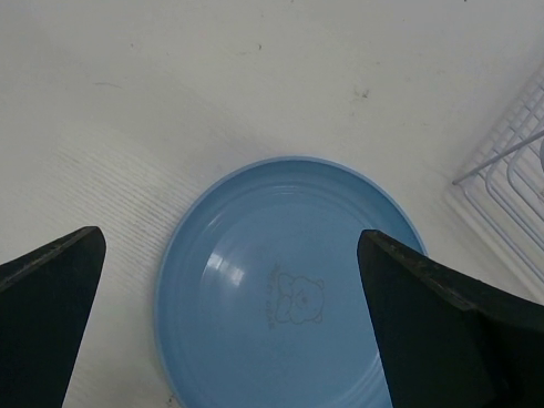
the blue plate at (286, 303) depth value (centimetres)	30.1
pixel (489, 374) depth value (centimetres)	7.4
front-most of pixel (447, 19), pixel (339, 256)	pixel (339, 256)
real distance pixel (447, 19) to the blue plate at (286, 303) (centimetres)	30.1
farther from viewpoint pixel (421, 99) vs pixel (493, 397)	pixel (421, 99)
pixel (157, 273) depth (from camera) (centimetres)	27.9
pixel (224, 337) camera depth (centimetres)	28.3
